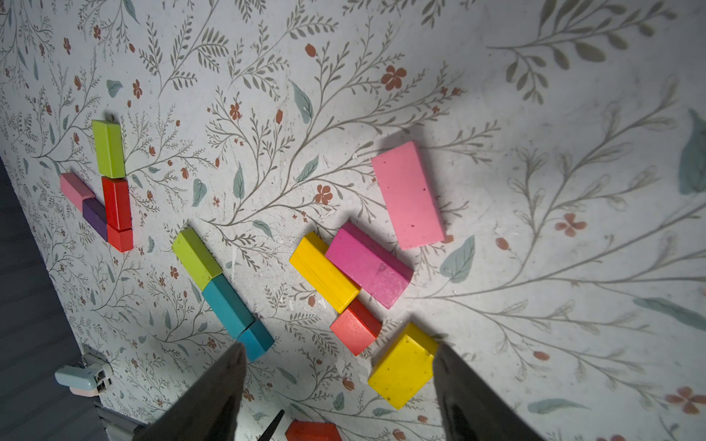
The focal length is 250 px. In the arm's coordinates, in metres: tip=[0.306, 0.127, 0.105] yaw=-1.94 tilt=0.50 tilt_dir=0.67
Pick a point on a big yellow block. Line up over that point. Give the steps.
Big yellow block: at (339, 290)
Going straight down, the gripper lands at: (395, 270)
Gap right in the picture ≈ -0.043 m
Gap up in the picture ≈ -0.024 m
Picture right, in the arm's axes = (cos(yaw), sin(yaw)) = (cos(-1.94), sin(-1.94)) = (-0.361, -0.933)
Picture up, in the arm's axes = (-sin(yaw), cos(yaw)) = (0.933, -0.361)
Move = gap right × picture right + gap up × picture up = -0.043 × (-0.361, -0.933) + (-0.024) × (0.933, -0.361) = (-0.007, 0.049) m
Goal = tip + move = (0.306, 0.127) + (-0.007, 0.049) = (0.299, 0.176) m
Distance to move = √((-0.007)² + 0.049²) = 0.049 m
Lined up before moving (within 0.02 m)? 0.049 ≥ 0.02, so no
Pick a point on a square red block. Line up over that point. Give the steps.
Square red block: at (356, 326)
Going straight down, the gripper lands at: (395, 270)
Gap right in the picture ≈ -0.028 m
Gap up in the picture ≈ -0.050 m
Picture right, in the arm's axes = (cos(yaw), sin(yaw)) = (cos(-1.94), sin(-1.94)) = (-0.361, -0.933)
Picture up, in the arm's axes = (-sin(yaw), cos(yaw)) = (0.933, -0.361)
Move = gap right × picture right + gap up × picture up = -0.028 × (-0.361, -0.933) + (-0.050) × (0.933, -0.361) = (-0.037, 0.044) m
Goal = tip + move = (0.306, 0.127) + (-0.037, 0.044) = (0.269, 0.171) m
Distance to move = √((-0.037)² + 0.044²) = 0.057 m
Lined up before moving (within 0.02 m)? 0.057 ≥ 0.02, so no
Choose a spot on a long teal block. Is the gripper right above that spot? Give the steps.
Long teal block: at (231, 311)
Going straight down, the gripper lands at: (395, 270)
Gap right in the picture ≈ -0.167 m
Gap up in the picture ≈ -0.076 m
Picture right, in the arm's axes = (cos(yaw), sin(yaw)) = (cos(-1.94), sin(-1.94)) = (-0.361, -0.933)
Picture up, in the arm's axes = (-sin(yaw), cos(yaw)) = (0.933, -0.361)
Move = gap right × picture right + gap up × picture up = -0.167 × (-0.361, -0.933) + (-0.076) × (0.933, -0.361) = (-0.011, 0.183) m
Goal = tip + move = (0.306, 0.127) + (-0.011, 0.183) = (0.295, 0.310) m
Distance to move = √((-0.011)² + 0.183²) = 0.183 m
Lined up (within 0.02 m)? 0.183 ≥ 0.02, so no
